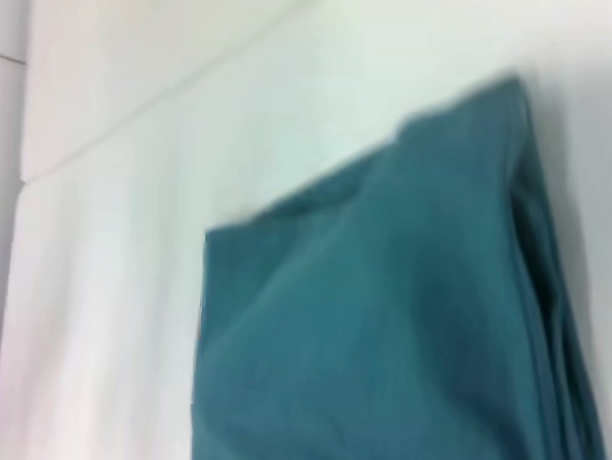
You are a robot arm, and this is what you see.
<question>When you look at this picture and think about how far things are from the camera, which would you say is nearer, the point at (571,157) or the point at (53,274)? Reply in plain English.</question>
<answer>The nearer one is the point at (571,157).</answer>
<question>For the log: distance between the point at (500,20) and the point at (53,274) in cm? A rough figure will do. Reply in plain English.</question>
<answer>I'd say 57 cm.</answer>
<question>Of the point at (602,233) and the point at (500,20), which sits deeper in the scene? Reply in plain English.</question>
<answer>The point at (500,20) lies farther out.</answer>
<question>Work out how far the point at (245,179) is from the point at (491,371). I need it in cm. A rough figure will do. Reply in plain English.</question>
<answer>It's about 25 cm.</answer>
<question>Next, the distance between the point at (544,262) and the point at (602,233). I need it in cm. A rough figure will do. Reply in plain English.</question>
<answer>Roughly 3 cm.</answer>
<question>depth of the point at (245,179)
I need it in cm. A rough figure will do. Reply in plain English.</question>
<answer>Depth: 46 cm.</answer>
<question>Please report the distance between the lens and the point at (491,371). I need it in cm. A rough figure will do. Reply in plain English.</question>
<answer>Depth: 27 cm.</answer>
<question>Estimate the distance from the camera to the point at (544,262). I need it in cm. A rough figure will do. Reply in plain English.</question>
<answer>Its depth is about 27 cm.</answer>
